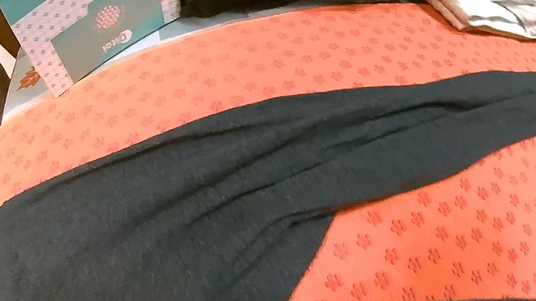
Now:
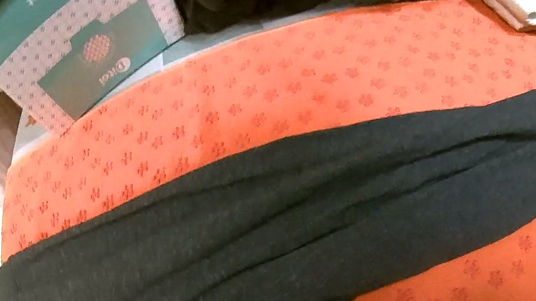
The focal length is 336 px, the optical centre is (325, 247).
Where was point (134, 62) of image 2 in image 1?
[135, 35]
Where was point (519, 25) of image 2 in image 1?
[461, 26]
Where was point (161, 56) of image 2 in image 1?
[158, 33]
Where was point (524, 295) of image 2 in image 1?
[468, 221]
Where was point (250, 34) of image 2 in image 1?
[239, 20]
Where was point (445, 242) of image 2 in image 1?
[403, 176]
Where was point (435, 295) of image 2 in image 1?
[399, 216]
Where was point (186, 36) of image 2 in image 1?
[180, 18]
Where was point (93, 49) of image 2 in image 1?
[105, 18]
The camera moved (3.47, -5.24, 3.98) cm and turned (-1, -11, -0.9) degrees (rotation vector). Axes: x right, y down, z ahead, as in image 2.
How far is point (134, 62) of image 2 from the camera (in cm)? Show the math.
Same point in image 1: (135, 35)
Lens distortion: too large to triangulate
Depth ≈ 23.3 cm
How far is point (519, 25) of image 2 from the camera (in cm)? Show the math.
Same point in image 1: (461, 26)
Lens distortion: too large to triangulate
Depth ≈ 23.4 cm
